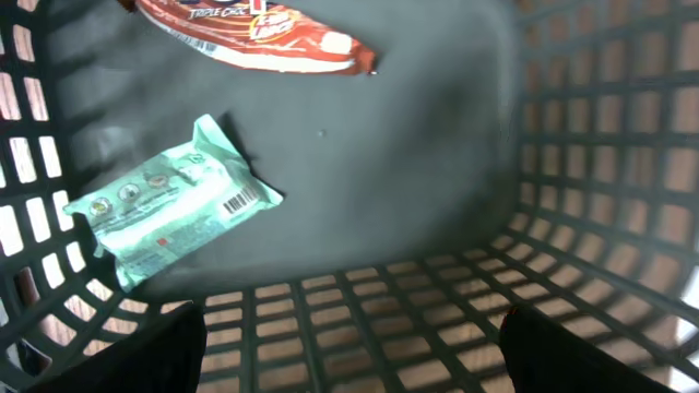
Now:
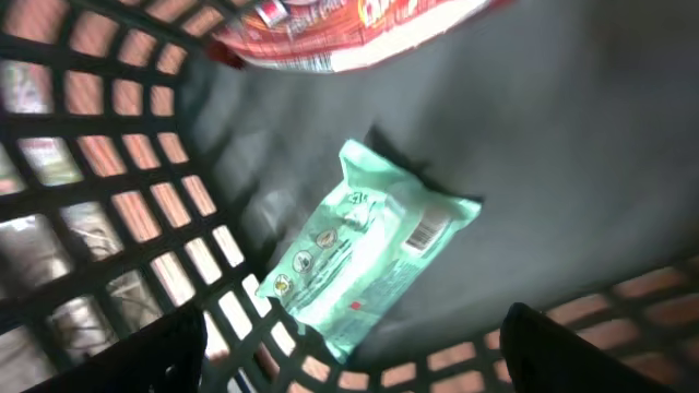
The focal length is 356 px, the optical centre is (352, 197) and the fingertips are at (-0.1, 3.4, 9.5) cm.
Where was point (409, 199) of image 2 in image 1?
[236, 174]
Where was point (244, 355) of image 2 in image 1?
[35, 257]
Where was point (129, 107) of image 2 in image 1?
out of view
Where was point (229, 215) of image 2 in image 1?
[59, 130]
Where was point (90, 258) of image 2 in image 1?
out of view
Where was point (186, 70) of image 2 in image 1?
out of view
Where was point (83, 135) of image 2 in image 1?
out of view
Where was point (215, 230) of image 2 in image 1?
[42, 138]
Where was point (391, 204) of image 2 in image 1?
[222, 173]
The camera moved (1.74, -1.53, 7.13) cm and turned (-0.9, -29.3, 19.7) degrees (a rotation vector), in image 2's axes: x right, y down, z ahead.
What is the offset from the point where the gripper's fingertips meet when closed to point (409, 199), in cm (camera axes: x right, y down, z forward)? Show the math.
Match in image 1: (236, 174)
Lens distortion: small
Corrected for the turn = (236, 174) rotated by (0.9, 29.3, -19.7) degrees = (417, 177)
Disparity in y = 177 − 199 = -22 px
Pixels from centre = 177 − 197 = -20 px
Depth = (focal length × move down − pixels from centre × move ahead) ÷ disparity = (356 × (-1.53) − (-20) × 7.13) ÷ (-22) = (-544.68 − (-142.6)) ÷ (-22) = -402.08 ÷ (-22) = 18.3 cm
Right of the camera = (x − centre x) × depth ÷ focal length = (409 − 352) × 18.3 ÷ 356 = 2.9 cm
Down from the camera = (y − centre y) × depth ÷ focal length = (199 − 197) × 18.3 ÷ 356 = 0.1 cm
Offset = (right, down, depth) − fingertips = (2.9, 0.1, 18.3) − (-0.1, 3.4, 9.5) = (3.0, -3.3, 8.8) cm
Would closing now pinch that exact spot? no
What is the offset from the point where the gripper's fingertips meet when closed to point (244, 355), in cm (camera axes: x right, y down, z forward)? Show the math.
Match in image 1: (35, 257)
Lens distortion: small
Corrected for the turn = (35, 257) rotated by (0.9, 29.3, -19.7) degrees = (298, 292)
Disparity in y = 292 − 355 = -63 px
Pixels from centre = 292 − 197 = 95 px
Depth = (focal length × move down − pixels from centre × move ahead) ÷ disparity = (356 × (-1.53) − 95 × 7.13) ÷ (-63) = (-544.68 − 677.35) ÷ (-63) = -1222.03 ÷ (-63) = 19.4 cm
Right of the camera = (x − centre x) × depth ÷ focal length = (244 − 352) × 19.4 ÷ 356 = -5.9 cm
Down from the camera = (y − centre y) × depth ÷ focal length = (355 − 197) × 19.4 ÷ 356 = 8.6 cm
Offset = (right, down, depth) − fingertips = (-5.9, 8.6, 19.4) − (-0.1, 3.4, 9.5) = (-5.8, 5.2, 9.9) cm
Would closing now pinch that exact spot? no
